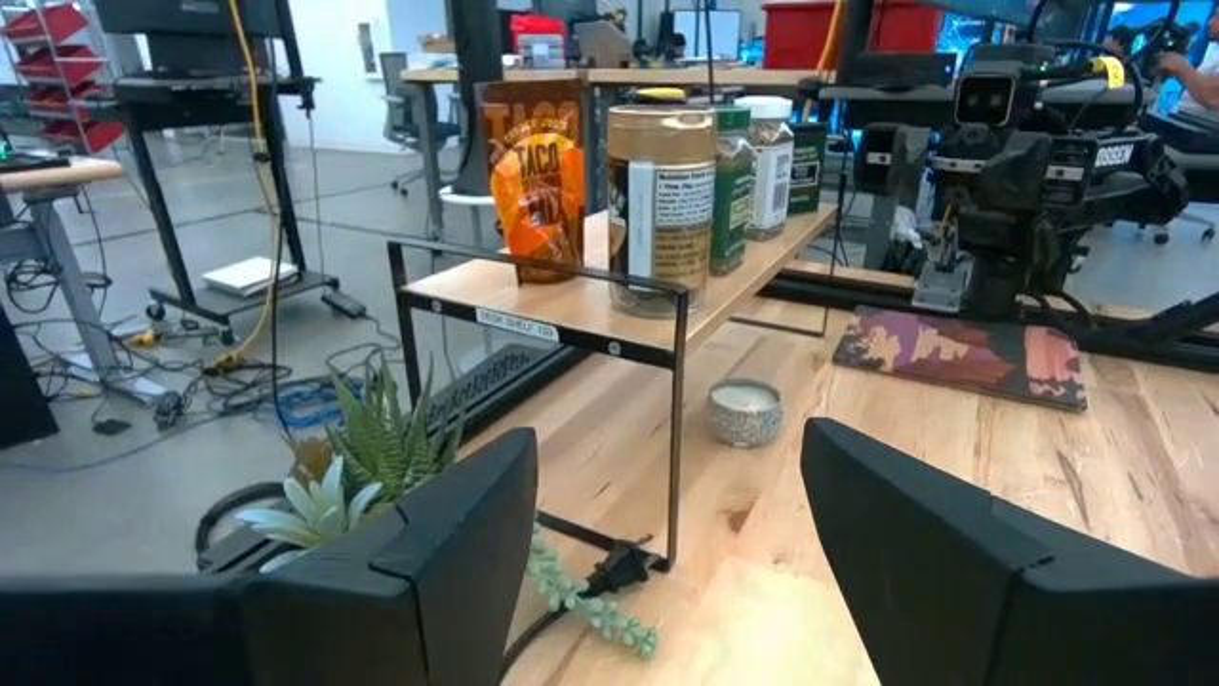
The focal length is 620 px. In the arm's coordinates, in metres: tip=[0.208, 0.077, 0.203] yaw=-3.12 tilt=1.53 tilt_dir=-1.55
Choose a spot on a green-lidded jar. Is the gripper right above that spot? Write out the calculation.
Green-lidded jar: pixel (734, 153)
Where the gripper would land: below the image
Offset right in the image ≈ 0.066 m
Offset up in the image ≈ 0.312 m
Image right, in the arm's axes = (cos(yaw), sin(yaw)) = (cos(-3.12), sin(-3.12)) = (-1.000, -0.022)
Image up, in the arm's axes = (-sin(yaw), cos(yaw)) = (0.022, -1.000)
Move = offset right × image right + offset up × image up = 0.066 × (-1.000, -0.022) + 0.312 × (0.022, -1.000) = (-0.059, -0.313) m
Goal = tip + move = (0.208, 0.077) + (-0.059, -0.313) = (0.149, -0.236) m
Length of the move = √((-0.059)² + (-0.313)²) = 0.319 m
Lined up (within 0.02 m)? 0.319 ≥ 0.02, so no
